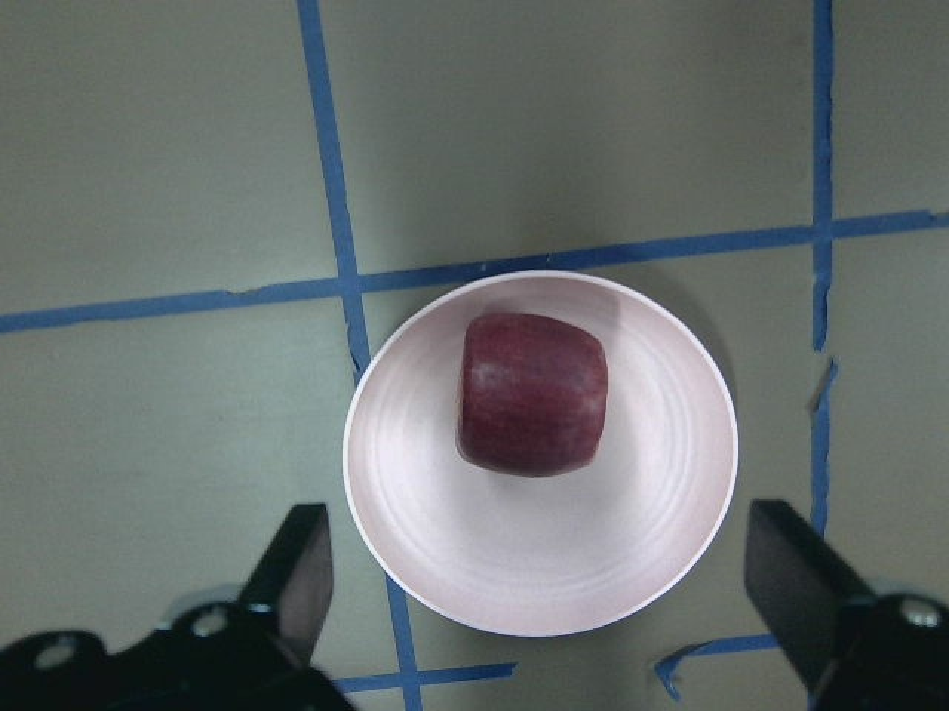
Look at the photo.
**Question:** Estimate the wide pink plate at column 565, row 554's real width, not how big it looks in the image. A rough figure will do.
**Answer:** 20 cm

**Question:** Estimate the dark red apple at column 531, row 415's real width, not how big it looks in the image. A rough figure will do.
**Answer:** 6 cm

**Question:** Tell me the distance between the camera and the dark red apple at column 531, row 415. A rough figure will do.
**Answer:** 29 cm

